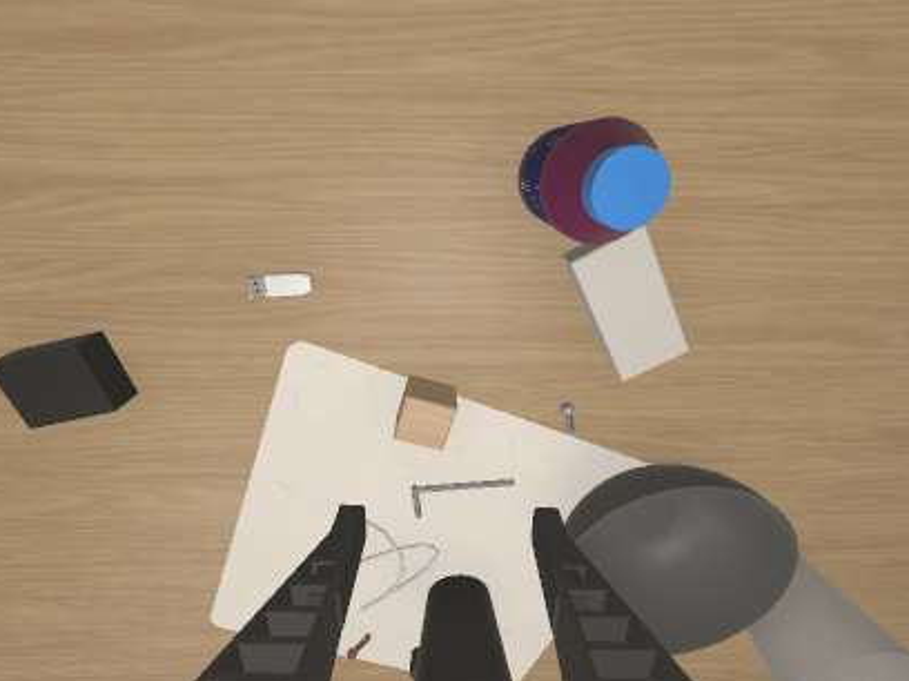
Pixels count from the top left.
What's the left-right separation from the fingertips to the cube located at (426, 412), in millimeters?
16 millimeters to the left.
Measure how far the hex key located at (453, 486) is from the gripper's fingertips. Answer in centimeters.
I estimate 20.6 centimeters.
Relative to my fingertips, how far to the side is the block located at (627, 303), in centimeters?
Close to 10.7 centimeters to the right.
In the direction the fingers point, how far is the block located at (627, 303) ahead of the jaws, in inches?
Around 5.8 inches forward.
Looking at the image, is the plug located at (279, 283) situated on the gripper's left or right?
For the plug located at (279, 283), it's left.
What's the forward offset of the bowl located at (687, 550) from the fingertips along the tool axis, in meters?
Still 0.176 meters.
